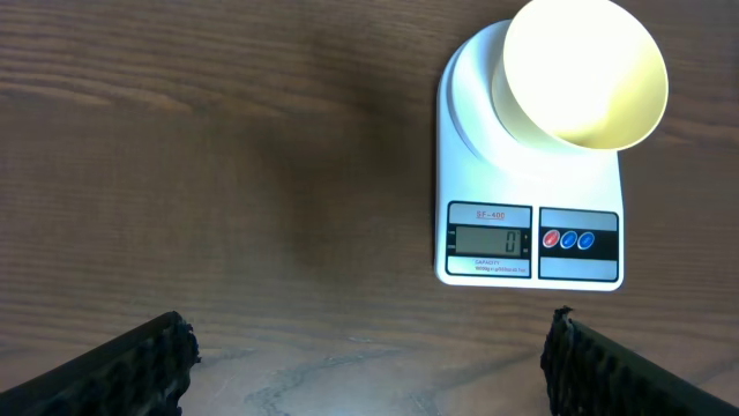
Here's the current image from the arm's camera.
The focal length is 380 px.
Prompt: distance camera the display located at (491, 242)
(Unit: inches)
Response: ~11.1 inches

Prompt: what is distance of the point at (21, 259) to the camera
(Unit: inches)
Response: ~10.2 inches

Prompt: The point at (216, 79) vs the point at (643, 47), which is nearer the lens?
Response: the point at (643, 47)

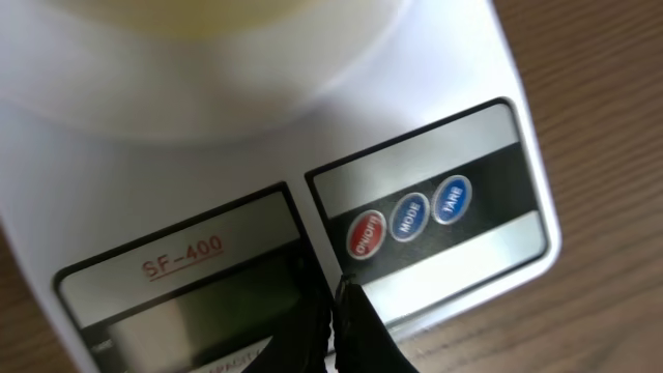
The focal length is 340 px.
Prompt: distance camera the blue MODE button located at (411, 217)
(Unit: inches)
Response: ~4.0 inches

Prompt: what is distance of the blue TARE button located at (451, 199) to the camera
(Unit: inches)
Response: ~4.1 inches

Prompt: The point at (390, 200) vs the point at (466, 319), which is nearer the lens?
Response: the point at (390, 200)

